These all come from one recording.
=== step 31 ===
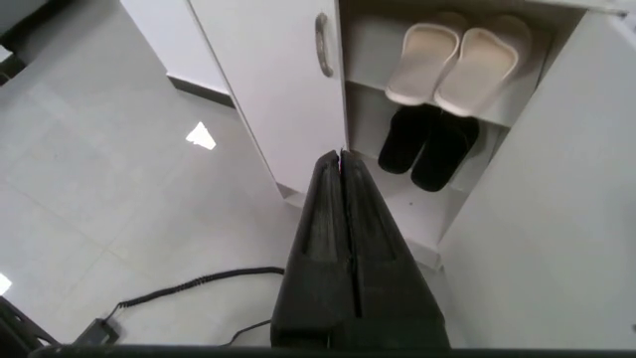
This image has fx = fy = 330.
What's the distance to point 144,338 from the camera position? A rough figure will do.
~34 inches
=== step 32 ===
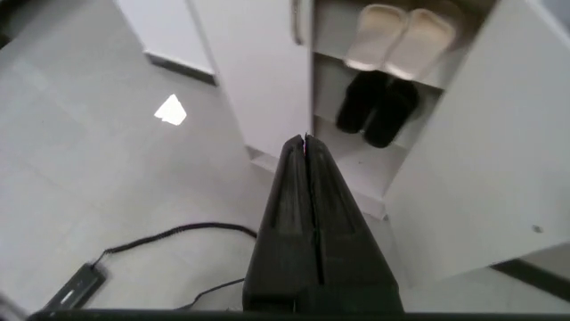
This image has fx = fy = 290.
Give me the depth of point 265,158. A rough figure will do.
~41 inches
